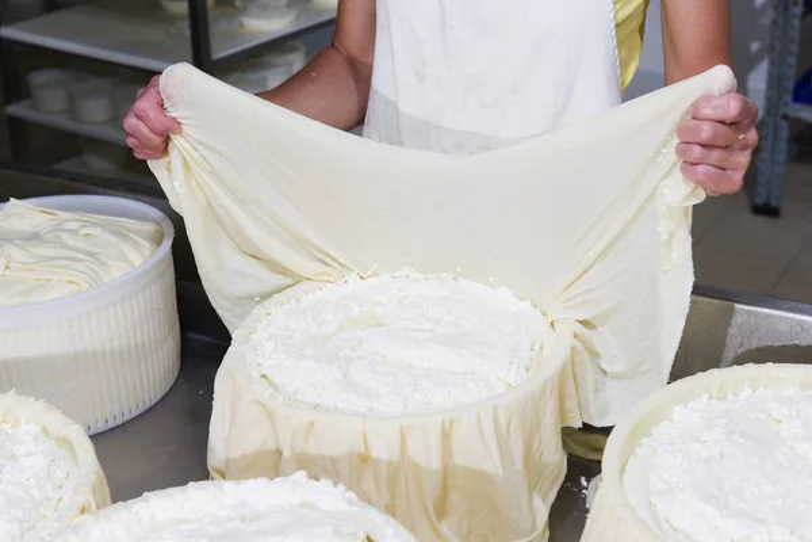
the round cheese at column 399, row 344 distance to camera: 159 cm
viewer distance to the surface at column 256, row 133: 169 cm
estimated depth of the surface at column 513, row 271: 168 cm
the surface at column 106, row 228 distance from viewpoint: 185 cm
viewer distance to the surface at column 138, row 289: 177 cm
